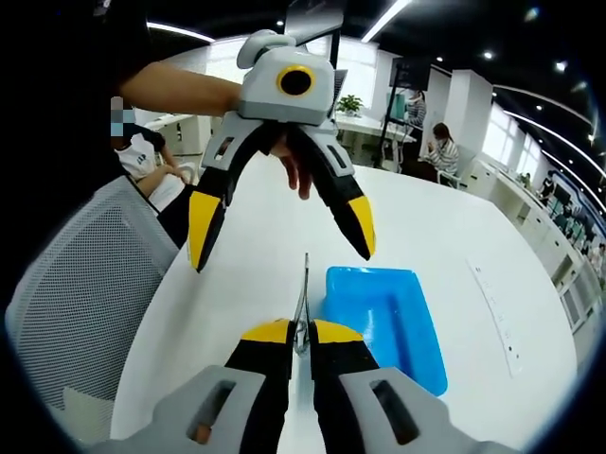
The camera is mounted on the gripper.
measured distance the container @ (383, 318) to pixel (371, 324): 0.9 inches
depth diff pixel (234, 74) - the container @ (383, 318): 106.5 inches
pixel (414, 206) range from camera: 19.5 inches
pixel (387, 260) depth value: 12.8 inches
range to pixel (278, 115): 5.8 inches
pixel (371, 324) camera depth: 8.9 inches
